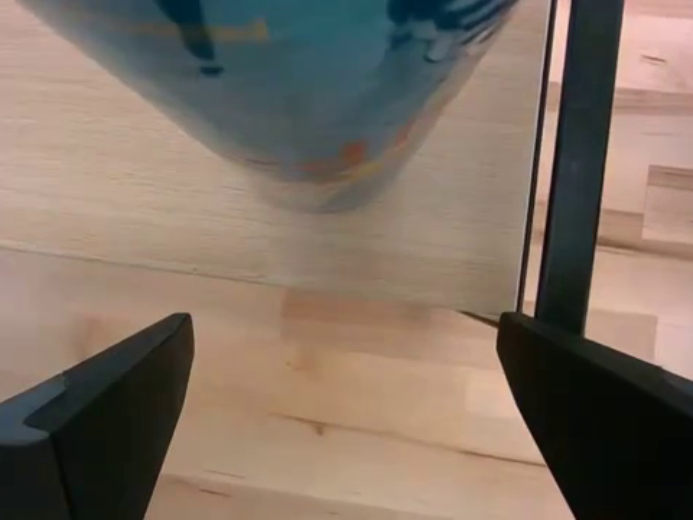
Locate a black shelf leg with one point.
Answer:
(576, 159)

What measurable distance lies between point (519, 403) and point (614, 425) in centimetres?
2.7

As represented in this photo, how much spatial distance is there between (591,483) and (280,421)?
22.6 centimetres

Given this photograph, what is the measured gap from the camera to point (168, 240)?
138mm

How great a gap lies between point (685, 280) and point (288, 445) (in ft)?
0.831

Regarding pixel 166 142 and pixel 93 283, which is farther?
pixel 93 283

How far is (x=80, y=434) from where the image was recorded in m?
0.061

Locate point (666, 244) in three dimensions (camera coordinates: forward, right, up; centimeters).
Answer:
(28.6, 18.6, 0.9)

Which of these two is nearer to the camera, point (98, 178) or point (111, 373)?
point (111, 373)

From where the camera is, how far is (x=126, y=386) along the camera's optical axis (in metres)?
0.073

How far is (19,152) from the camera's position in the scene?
144 mm

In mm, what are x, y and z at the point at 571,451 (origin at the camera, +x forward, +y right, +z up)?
(86, 40, -34)

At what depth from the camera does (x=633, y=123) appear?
286 mm

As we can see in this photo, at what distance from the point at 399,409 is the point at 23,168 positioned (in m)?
0.228

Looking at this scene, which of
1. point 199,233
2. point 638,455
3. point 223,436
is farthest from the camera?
point 223,436

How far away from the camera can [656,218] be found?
0.286 meters

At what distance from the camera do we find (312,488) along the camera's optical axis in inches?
11.15

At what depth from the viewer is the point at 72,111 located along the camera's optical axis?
0.470 feet
